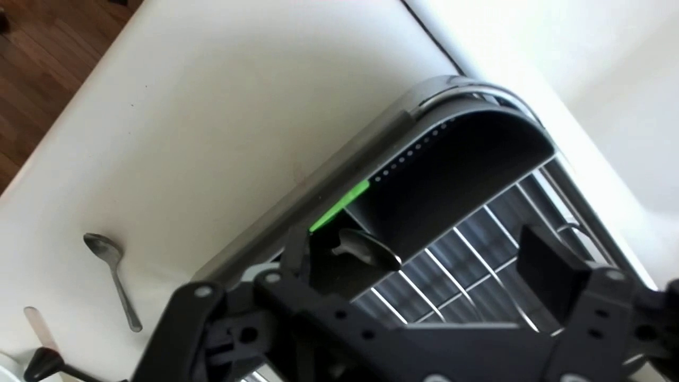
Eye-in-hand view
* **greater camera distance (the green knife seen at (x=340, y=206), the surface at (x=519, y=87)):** The surface at (x=519, y=87).
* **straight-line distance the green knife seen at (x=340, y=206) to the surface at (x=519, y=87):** 21.1 cm.
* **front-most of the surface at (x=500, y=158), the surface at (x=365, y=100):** The surface at (x=500, y=158).
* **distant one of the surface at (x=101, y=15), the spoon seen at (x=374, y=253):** The surface at (x=101, y=15).
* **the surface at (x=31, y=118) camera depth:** 133.5 cm.
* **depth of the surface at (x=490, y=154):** 22.7 cm.
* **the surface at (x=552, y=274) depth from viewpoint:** 13.5 cm.
